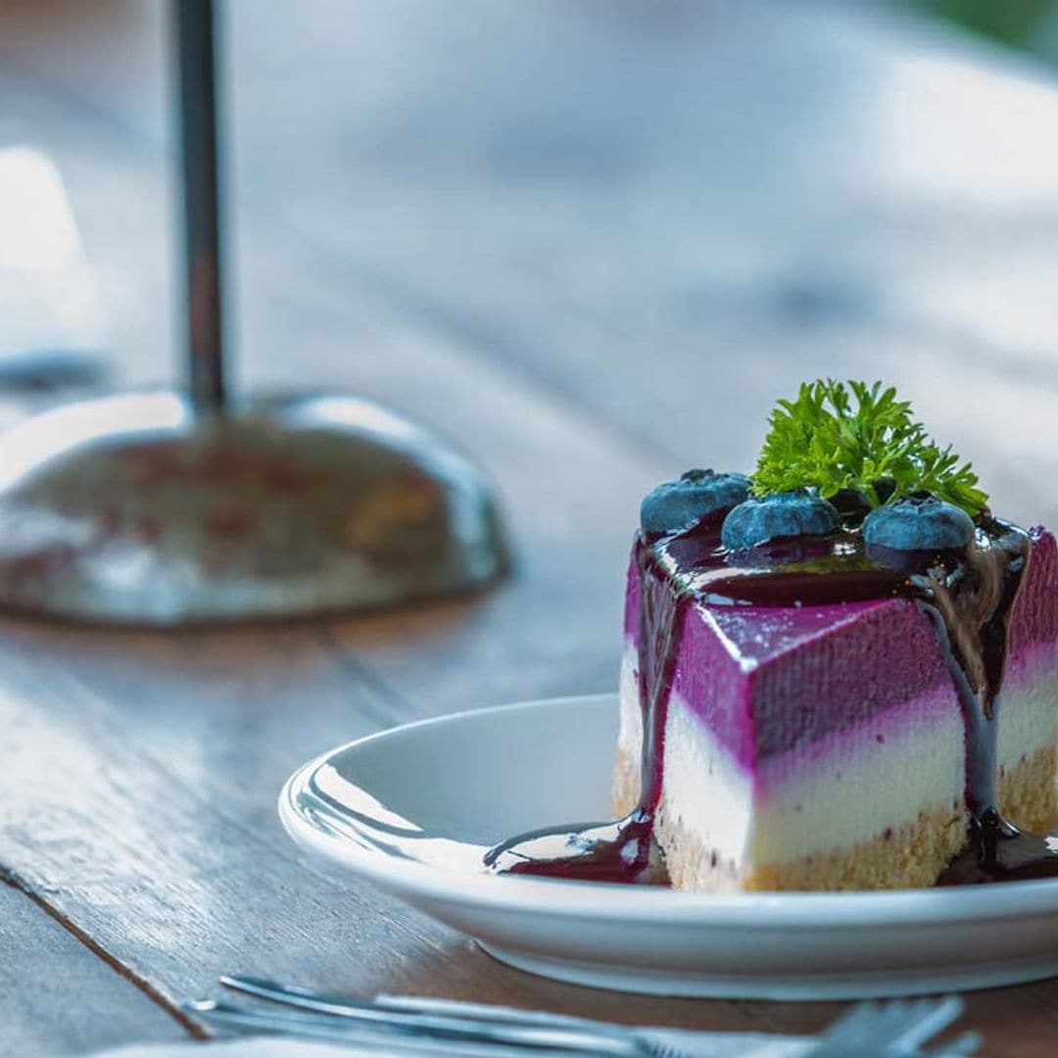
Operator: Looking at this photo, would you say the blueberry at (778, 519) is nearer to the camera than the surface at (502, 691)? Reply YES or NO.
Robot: YES
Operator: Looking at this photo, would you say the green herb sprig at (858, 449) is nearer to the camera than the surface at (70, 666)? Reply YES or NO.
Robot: YES
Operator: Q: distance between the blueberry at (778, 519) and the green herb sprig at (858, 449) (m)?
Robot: 0.025 m
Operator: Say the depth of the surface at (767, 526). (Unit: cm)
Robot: 50.5 cm
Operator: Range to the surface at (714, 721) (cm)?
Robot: 49.3 cm
